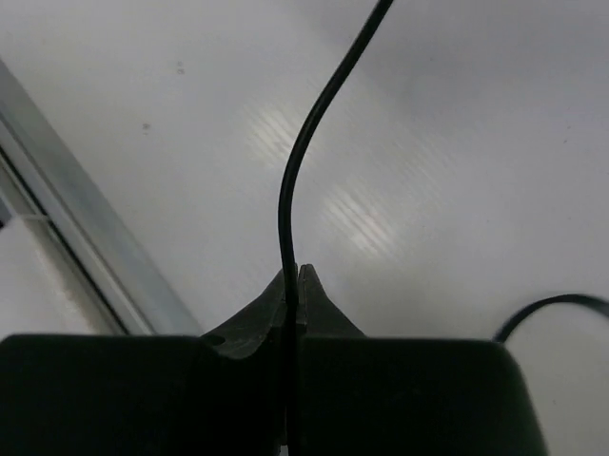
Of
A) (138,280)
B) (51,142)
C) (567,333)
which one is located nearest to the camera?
(567,333)

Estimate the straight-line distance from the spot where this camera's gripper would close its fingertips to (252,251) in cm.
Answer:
5.5

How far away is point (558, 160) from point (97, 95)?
0.26m

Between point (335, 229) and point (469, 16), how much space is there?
5.42 inches

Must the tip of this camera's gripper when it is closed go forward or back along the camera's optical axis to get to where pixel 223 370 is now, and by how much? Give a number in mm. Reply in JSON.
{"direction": "back", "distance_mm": 107}

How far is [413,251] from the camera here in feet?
0.61

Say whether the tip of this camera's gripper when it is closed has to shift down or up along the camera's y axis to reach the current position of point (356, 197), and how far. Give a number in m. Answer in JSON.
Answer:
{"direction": "up", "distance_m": 0.034}

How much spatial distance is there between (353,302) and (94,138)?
180mm

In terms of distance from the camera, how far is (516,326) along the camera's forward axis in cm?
17.3

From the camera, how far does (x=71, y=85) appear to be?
0.758 ft

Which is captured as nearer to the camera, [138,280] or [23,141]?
[138,280]

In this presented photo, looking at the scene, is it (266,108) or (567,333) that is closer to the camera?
(567,333)

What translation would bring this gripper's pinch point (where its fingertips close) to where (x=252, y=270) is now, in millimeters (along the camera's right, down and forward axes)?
(-26, 4, 47)

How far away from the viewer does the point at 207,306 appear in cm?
19.6

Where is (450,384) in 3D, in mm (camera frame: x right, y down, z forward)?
(11, 13, 31)

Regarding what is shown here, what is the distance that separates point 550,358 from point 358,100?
0.16m

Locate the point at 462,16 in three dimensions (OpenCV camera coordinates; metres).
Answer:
(0.082, -0.114, 0.202)

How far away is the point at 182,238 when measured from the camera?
204mm

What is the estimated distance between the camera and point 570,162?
0.18 meters

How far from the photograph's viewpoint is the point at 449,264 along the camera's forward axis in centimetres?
18.2

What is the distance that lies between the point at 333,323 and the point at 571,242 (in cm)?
14.9

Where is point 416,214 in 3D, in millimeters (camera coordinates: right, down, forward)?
(52, -6, 188)

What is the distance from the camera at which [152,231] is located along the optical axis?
20.8 cm

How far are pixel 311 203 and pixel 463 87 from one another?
0.10 m

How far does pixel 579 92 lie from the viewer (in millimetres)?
187

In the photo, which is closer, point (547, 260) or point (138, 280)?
point (547, 260)

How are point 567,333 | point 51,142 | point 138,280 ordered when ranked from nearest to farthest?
point 567,333 < point 138,280 < point 51,142
